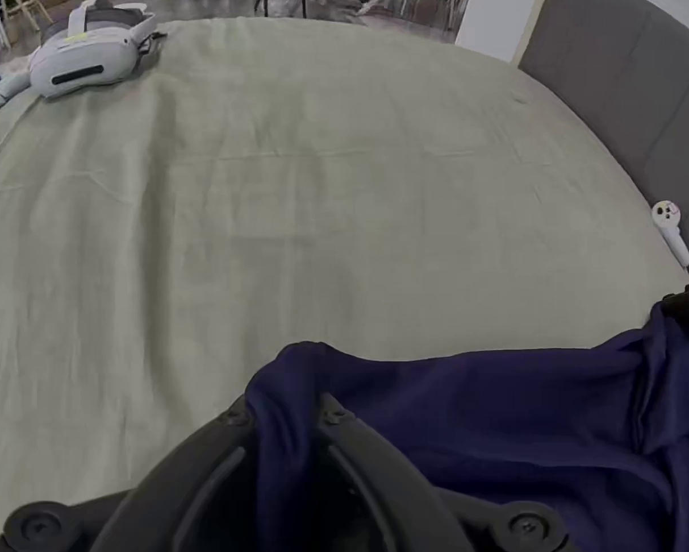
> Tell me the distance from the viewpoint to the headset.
~24.6 cm.
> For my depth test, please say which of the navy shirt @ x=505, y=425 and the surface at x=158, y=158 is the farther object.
The surface at x=158, y=158.
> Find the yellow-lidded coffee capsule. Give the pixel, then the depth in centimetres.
Not in frame.
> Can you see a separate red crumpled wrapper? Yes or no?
No.
